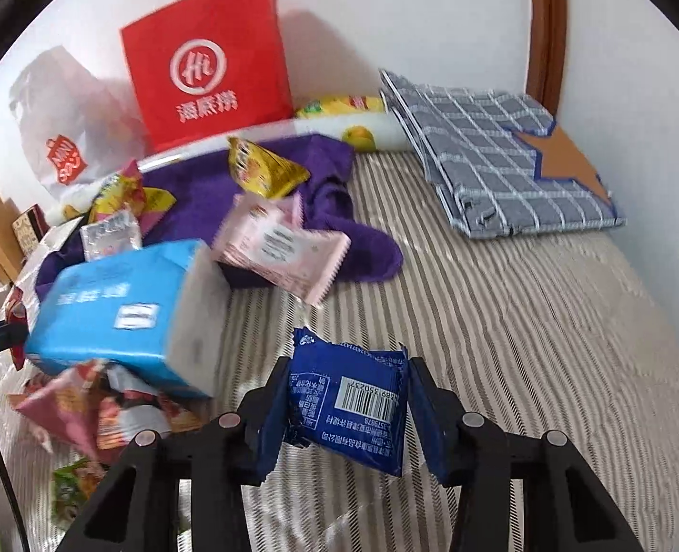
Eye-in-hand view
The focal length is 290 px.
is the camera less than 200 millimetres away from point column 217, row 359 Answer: Yes.
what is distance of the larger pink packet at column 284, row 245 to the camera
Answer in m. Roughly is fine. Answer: Approximately 0.17 metres.
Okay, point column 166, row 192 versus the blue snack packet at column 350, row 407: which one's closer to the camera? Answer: The blue snack packet at column 350, row 407.
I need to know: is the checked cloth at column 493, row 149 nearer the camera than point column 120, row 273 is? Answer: No.
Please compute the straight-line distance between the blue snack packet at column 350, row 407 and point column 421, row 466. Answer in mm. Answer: Approximately 66 millimetres.
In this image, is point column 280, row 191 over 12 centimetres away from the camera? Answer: Yes.
